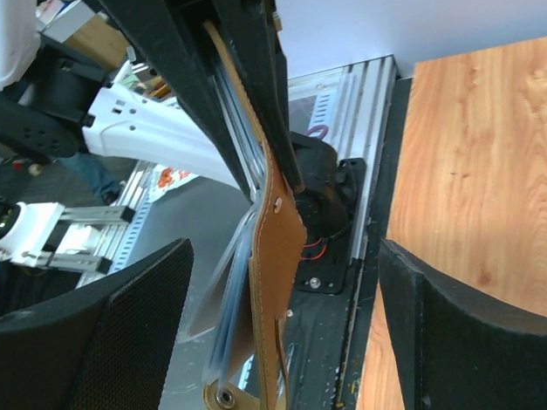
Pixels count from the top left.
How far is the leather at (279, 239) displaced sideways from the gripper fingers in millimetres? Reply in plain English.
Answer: Relative to the jaws, the side-to-side position of the leather at (279, 239) is 2 mm to the left.
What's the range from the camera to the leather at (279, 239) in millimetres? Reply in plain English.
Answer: The estimated depth of the leather at (279, 239) from the camera is 146 mm.
